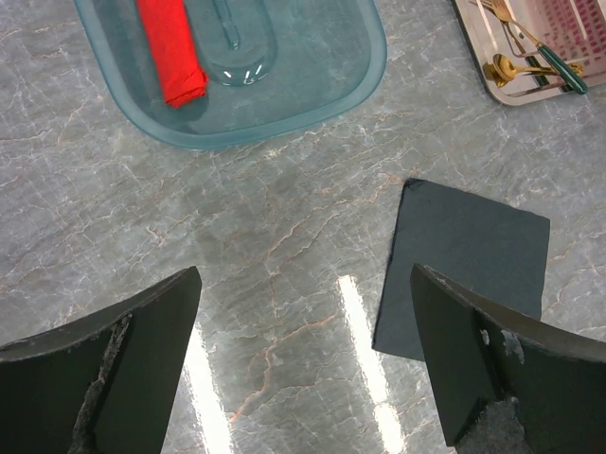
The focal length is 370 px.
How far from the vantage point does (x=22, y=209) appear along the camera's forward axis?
1.105 ft

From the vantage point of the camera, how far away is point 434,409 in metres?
0.39

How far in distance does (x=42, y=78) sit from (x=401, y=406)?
1.600ft

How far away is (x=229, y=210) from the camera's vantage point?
37.6cm

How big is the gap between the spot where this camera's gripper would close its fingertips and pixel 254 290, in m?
0.23

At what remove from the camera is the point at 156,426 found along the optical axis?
0.11 metres

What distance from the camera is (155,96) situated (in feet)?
1.23

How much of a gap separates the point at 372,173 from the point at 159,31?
26.1 cm

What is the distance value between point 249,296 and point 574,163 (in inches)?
17.54

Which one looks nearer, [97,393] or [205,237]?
[97,393]

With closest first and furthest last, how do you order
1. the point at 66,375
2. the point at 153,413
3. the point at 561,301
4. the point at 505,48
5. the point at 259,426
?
the point at 66,375 → the point at 153,413 → the point at 259,426 → the point at 561,301 → the point at 505,48

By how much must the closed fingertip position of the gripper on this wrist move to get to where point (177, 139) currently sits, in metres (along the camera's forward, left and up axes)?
(0.151, 0.105, 0.091)

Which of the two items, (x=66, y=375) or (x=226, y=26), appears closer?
(x=66, y=375)

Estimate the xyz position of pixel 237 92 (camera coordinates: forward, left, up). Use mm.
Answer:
(394, 76, 145)

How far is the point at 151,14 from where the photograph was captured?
0.37m

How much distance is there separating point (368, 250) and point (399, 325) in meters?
0.09

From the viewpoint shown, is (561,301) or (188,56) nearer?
(188,56)

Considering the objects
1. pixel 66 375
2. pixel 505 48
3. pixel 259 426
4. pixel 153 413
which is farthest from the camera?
pixel 505 48

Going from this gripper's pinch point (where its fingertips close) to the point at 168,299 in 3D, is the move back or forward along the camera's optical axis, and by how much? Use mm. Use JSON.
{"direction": "back", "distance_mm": 33}

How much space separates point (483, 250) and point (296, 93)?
278mm

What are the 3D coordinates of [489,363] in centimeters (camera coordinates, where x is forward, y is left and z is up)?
(8.6, -4.2, -3.2)

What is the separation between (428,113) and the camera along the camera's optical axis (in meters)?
0.44

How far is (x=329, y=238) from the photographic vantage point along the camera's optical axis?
1.293 ft

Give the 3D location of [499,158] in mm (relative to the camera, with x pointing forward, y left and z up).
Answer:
(454, -235, 86)

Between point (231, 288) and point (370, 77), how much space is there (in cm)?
24.1

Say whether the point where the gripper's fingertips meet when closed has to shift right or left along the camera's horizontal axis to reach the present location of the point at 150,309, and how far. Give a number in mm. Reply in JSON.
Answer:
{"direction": "left", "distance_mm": 43}

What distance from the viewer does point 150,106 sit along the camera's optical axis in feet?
1.22
